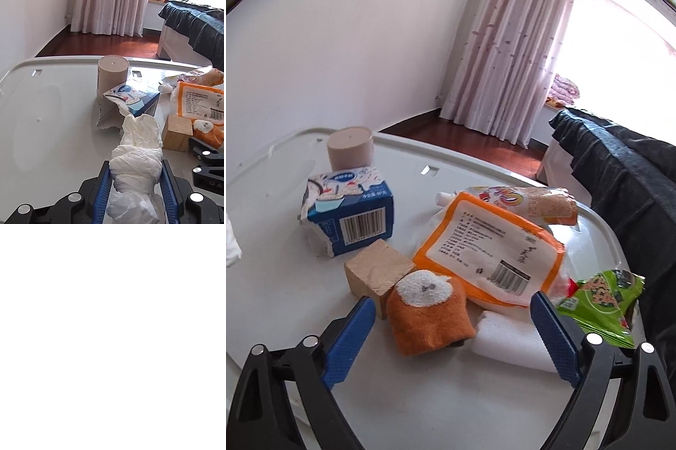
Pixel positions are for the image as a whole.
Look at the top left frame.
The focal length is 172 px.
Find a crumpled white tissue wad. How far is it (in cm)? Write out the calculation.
Position in the image: (135, 180)
Edge pixels: (110, 173), (161, 173)
Size in pixels = 161 - 110 = 51 px
True size ≈ 3.2 cm
Distance from the camera = focal length × true size / size in pixels = 172 × 3.2 / 51 = 10.8 cm
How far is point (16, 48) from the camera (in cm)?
67.0
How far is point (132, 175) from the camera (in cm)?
10.3
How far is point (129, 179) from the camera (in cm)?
10.0
